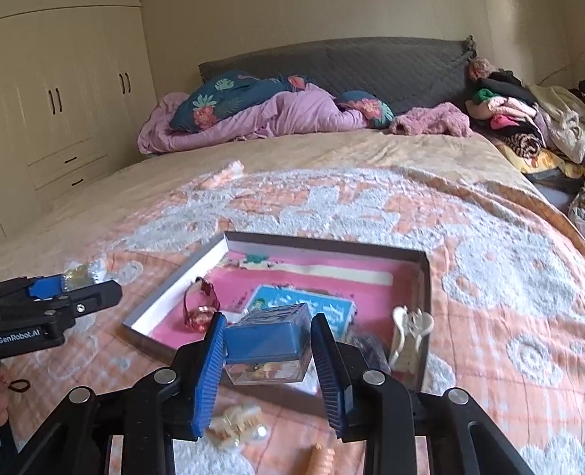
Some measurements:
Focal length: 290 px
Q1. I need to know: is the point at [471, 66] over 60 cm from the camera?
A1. yes

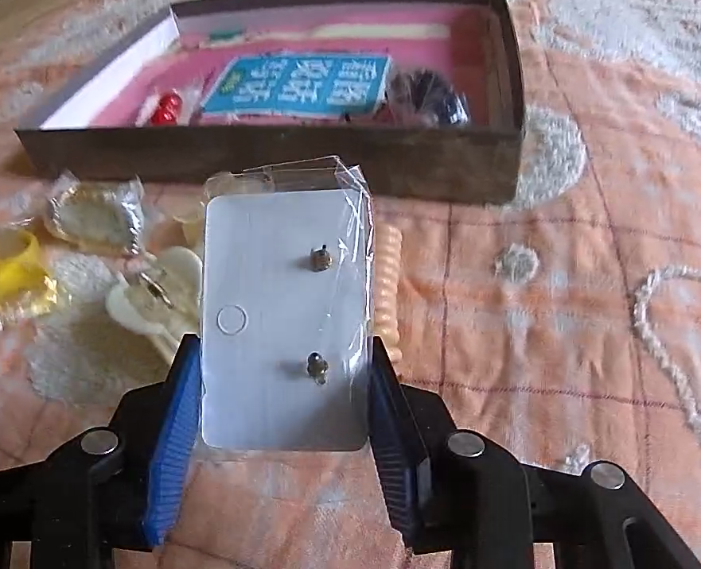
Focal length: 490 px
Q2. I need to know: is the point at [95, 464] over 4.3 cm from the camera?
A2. yes

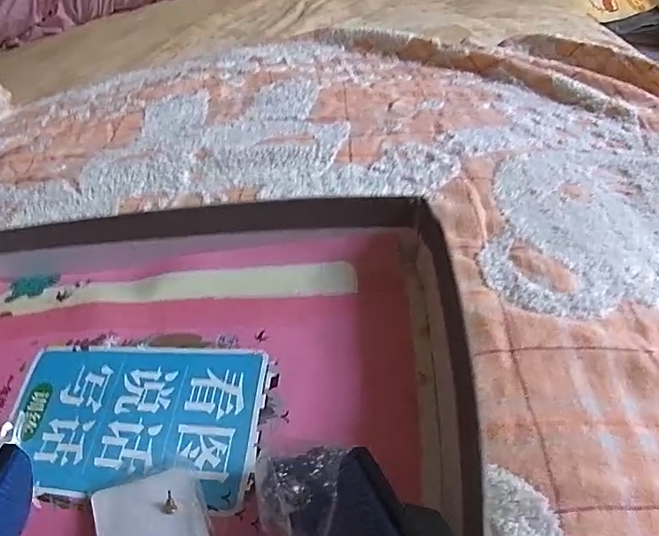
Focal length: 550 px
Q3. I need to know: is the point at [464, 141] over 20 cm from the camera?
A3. yes

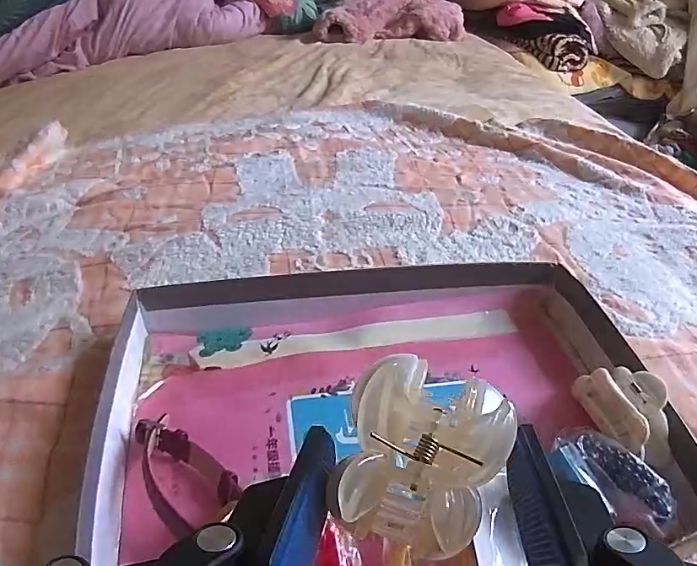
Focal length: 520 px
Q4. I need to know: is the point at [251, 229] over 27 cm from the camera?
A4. yes

